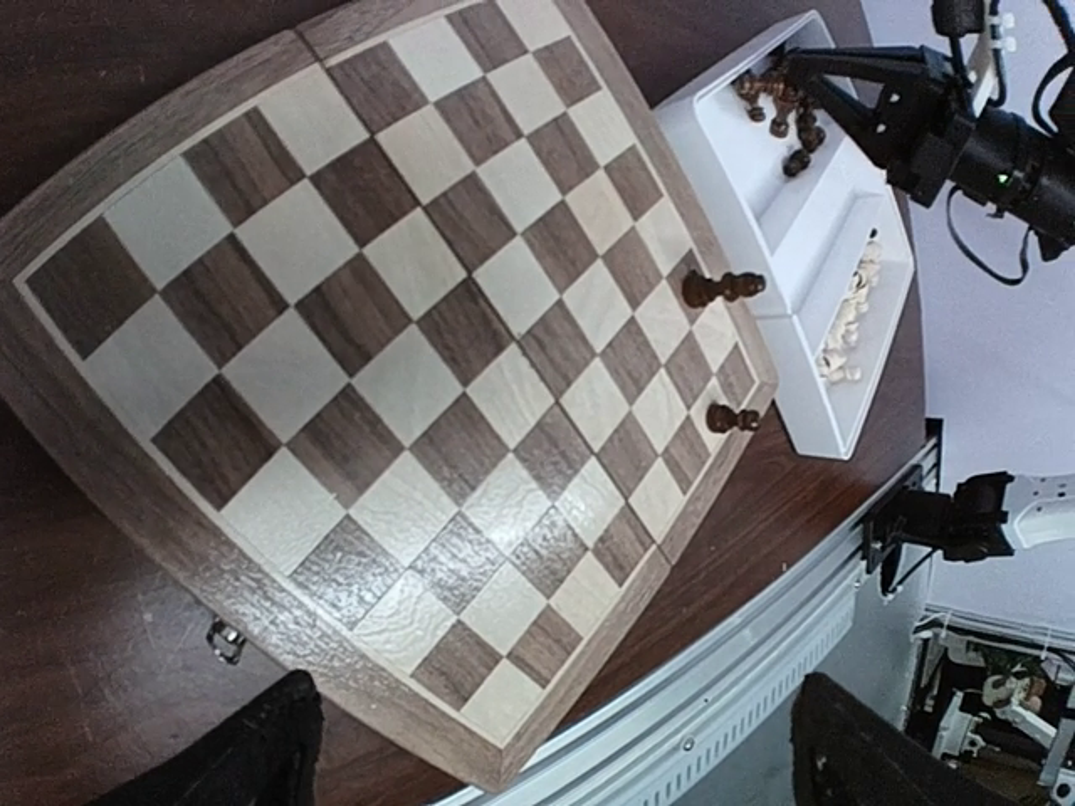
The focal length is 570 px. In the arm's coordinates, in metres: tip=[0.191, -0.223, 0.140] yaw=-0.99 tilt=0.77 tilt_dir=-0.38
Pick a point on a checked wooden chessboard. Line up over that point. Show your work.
Checked wooden chessboard: at (367, 351)
Where the gripper would land: (358, 572)
Error right in the picture: about 0.003 m
Error up in the picture: about 0.074 m
Picture right, in the arm's axes = (cos(yaw), sin(yaw)) = (cos(-0.99), sin(-0.99)) = (0.549, -0.836)
Picture up, in the arm's axes = (-sin(yaw), cos(yaw)) = (0.836, 0.549)
Move = error right * picture right + error up * picture up = 0.003 * (0.549, -0.836) + 0.074 * (0.836, 0.549) = (0.064, 0.038) m
New position = tip + move = (0.191, -0.223) + (0.064, 0.038) = (0.255, -0.185) m
Distance to move = sqrt(0.064^2 + 0.038^2) = 0.074 m
Lined up before the move (within 0.02 m)? 0.074 >= 0.02, so no
